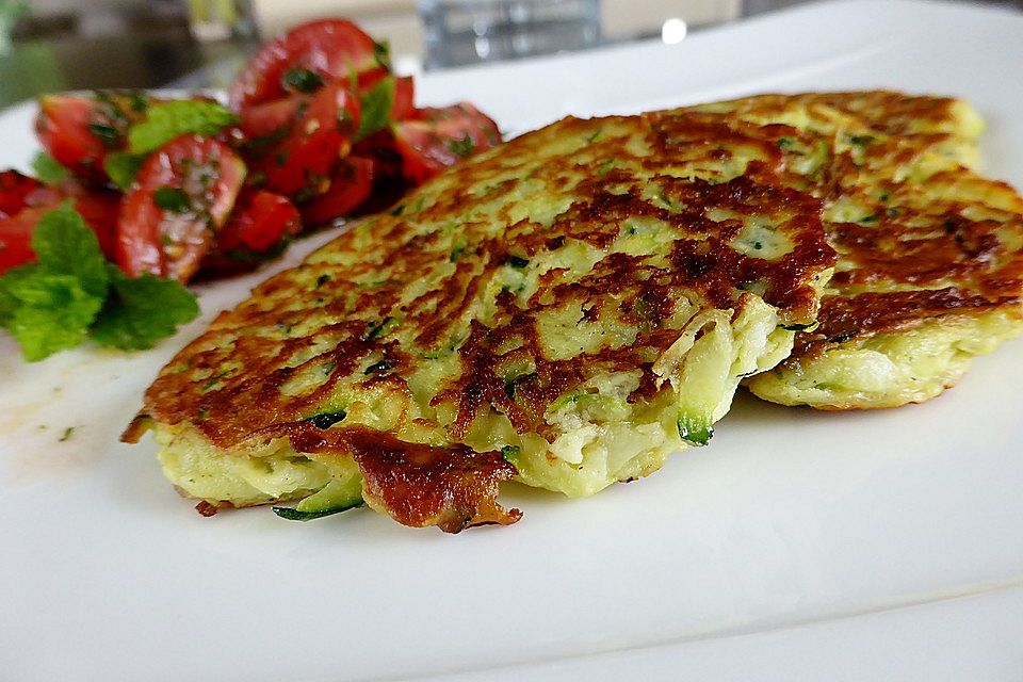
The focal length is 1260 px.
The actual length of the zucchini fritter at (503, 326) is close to 0.10 m.
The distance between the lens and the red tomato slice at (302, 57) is 0.26 m.
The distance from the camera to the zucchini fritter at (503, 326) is 0.17 m.
